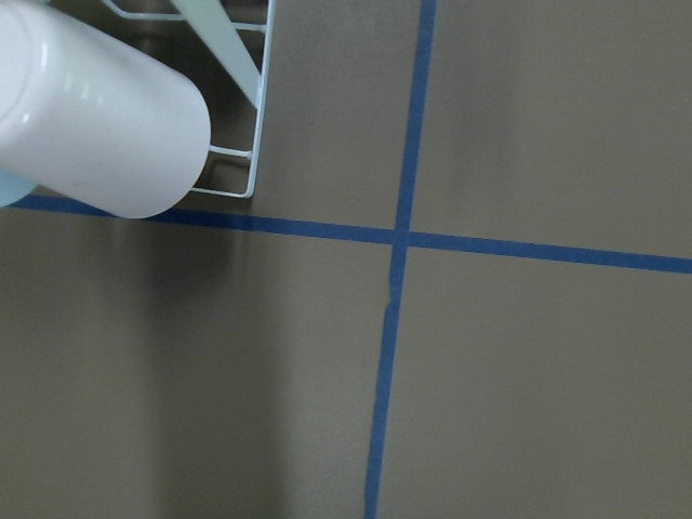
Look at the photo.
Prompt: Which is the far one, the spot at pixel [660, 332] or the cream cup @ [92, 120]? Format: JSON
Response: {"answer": "spot at pixel [660, 332]"}

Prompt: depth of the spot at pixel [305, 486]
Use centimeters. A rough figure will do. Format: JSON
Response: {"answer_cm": 34}

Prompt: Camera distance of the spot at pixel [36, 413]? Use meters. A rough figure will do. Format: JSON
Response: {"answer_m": 0.34}

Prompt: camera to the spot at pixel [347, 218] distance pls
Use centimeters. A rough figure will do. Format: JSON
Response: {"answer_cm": 33}

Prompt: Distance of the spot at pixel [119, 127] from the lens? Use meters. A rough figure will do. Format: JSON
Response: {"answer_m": 0.19}

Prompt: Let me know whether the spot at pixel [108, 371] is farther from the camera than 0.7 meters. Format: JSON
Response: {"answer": false}

